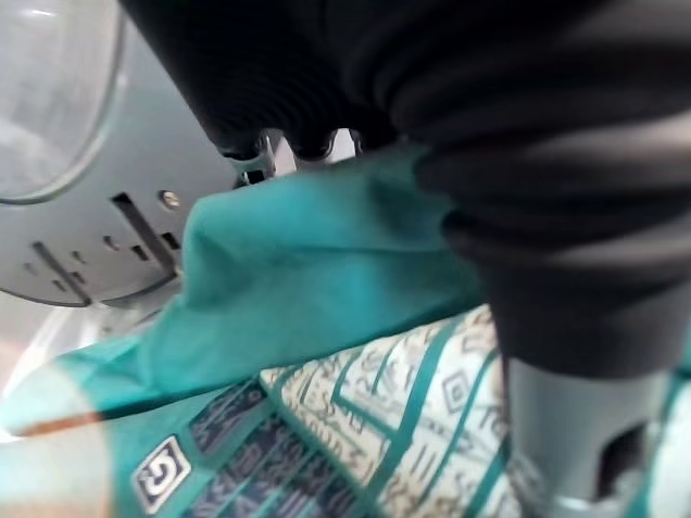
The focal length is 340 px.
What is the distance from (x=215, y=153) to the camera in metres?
0.145

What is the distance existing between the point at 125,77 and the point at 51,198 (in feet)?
0.291

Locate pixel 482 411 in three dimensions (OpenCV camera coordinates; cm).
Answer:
(3.8, 4.2, 9.1)

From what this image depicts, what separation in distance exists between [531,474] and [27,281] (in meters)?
0.298

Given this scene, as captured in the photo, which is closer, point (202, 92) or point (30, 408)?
point (202, 92)

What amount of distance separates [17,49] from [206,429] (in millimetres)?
177

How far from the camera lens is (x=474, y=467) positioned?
8.8 centimetres

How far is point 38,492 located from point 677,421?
0.807 feet

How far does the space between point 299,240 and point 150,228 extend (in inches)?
4.16

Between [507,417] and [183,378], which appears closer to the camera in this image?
[507,417]

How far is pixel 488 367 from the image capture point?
95mm

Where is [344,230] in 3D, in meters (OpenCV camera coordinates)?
(0.000, -0.009, 0.109)

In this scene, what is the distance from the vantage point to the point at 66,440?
6.45 inches

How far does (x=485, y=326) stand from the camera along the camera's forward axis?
10.1 centimetres

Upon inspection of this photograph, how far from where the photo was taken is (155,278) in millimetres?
204

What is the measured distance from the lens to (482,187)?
0.056 metres

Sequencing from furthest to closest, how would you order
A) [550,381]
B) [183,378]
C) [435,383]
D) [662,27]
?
[183,378] > [435,383] > [550,381] > [662,27]

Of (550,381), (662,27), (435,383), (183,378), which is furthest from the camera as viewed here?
(183,378)

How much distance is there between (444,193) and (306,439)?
0.099m

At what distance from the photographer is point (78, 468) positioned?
0.151 metres

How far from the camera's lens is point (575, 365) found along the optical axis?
6.0 cm

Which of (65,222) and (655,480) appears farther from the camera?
(65,222)

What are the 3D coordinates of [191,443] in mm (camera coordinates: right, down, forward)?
(-62, 74, 134)
